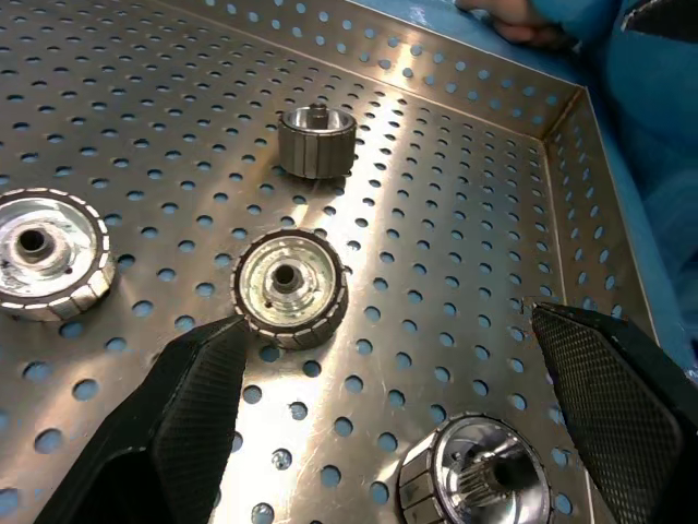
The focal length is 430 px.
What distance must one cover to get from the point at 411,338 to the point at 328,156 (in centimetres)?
10.0

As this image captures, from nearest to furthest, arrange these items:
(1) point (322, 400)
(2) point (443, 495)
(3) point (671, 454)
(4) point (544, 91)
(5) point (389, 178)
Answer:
1. (3) point (671, 454)
2. (2) point (443, 495)
3. (1) point (322, 400)
4. (5) point (389, 178)
5. (4) point (544, 91)

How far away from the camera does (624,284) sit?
200 mm

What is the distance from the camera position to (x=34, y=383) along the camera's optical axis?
141mm

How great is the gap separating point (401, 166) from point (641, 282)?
0.141 meters

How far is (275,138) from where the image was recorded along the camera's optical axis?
252 millimetres

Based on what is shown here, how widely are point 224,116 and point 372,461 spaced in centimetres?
20.4

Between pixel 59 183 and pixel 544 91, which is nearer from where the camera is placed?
pixel 59 183

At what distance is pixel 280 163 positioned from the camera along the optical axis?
0.234m

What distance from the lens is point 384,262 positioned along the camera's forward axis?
212 mm

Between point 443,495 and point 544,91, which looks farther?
point 544,91

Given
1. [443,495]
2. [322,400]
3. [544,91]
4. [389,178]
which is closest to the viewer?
[443,495]

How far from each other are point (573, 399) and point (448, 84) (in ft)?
0.934

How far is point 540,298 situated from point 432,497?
0.137 meters

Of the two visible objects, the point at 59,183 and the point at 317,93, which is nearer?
the point at 59,183

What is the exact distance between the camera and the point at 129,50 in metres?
0.267

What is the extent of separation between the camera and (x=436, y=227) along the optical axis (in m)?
0.238

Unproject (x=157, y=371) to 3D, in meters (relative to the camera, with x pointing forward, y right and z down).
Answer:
(0.075, -0.034, 0.019)

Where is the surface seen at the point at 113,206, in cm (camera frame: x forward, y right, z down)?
(19.2, -10.6, -2.7)

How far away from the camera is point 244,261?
0.167m

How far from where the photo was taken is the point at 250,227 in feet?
0.675

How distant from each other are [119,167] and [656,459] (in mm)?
226

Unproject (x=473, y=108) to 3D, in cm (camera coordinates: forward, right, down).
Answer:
(32.7, 9.5, -12.0)
